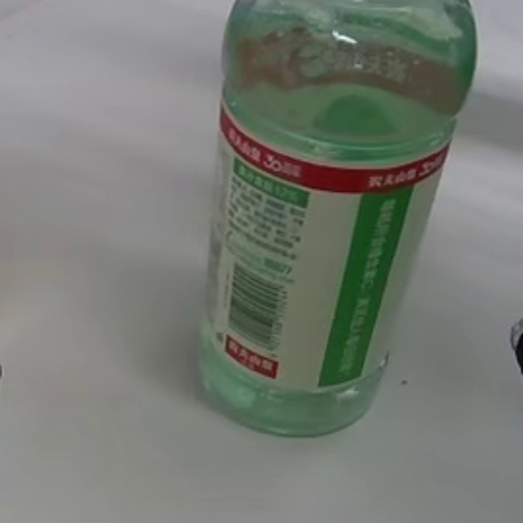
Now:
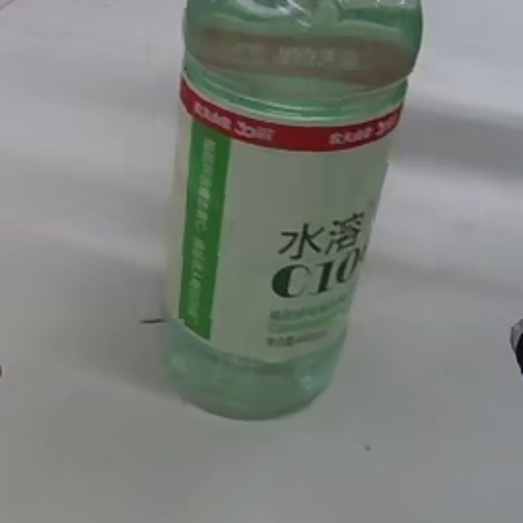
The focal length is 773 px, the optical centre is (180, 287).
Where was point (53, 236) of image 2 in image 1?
[146, 165]
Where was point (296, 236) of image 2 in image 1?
moved
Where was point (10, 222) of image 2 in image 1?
[109, 149]
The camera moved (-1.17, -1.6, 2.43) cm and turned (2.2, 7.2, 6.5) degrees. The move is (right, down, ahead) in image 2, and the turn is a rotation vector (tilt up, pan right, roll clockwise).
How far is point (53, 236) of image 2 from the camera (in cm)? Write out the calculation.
In image 1: (146, 165)
Lens distortion: small
Without the rotation = (146, 165) rotated by (-2.2, -7.2, -6.5) degrees = (36, 204)
Parallax in y = 204 - 236 = -32 px
Pixels from centre = 204 - 287 = -83 px
Depth = (focal length × move down - pixels from centre × move ahead) / parallax = (773 × (-1.6) - (-83) × 2.43) / (-32) = (-1236.8 - (-201.69)) / (-32) = -1035.11 / (-32) = 32.3 cm
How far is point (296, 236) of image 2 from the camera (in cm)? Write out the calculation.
In image 1: it moved, so can't triangulate
Estimated depth ≈ 20.5 cm
